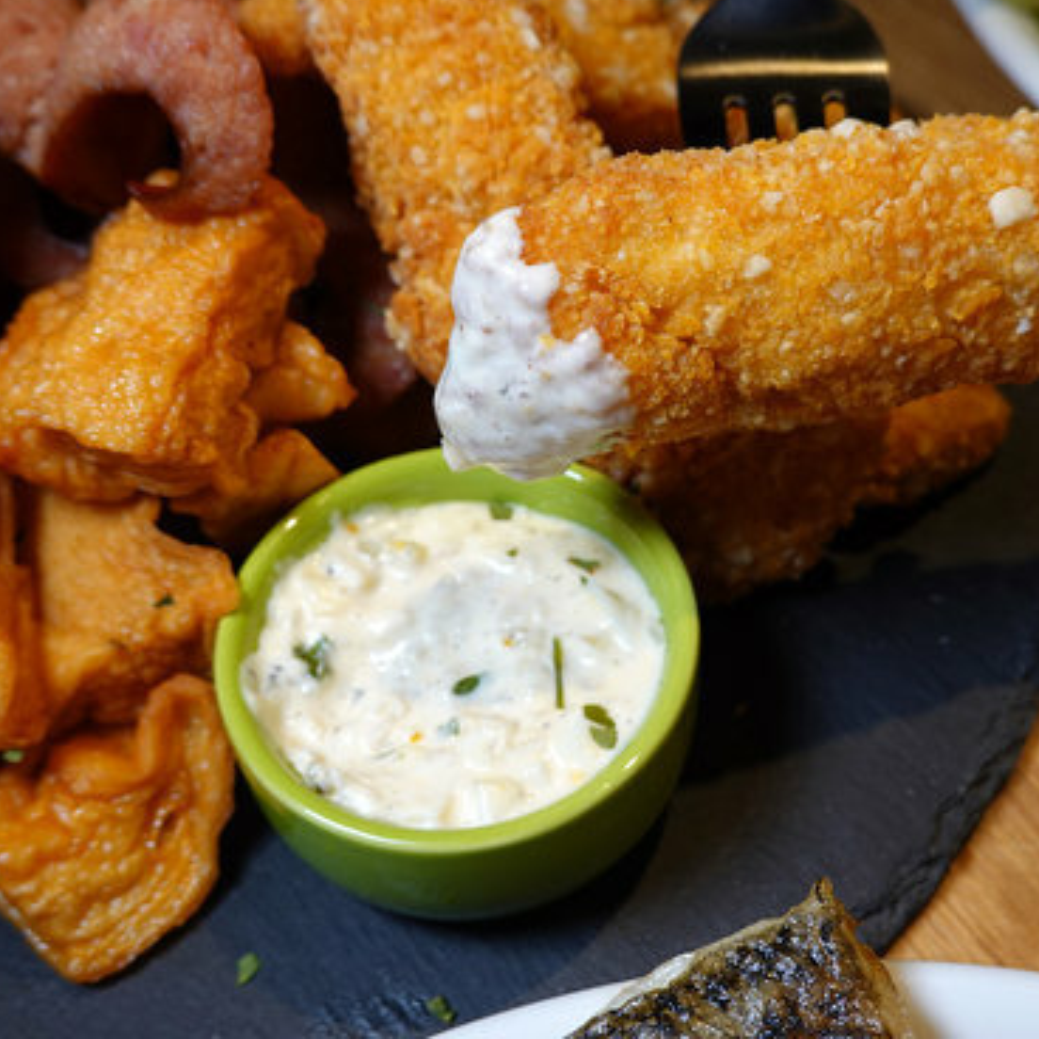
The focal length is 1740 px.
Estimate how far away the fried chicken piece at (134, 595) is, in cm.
28.6
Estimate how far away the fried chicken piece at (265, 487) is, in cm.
30.4
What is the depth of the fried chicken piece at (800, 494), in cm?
31.6
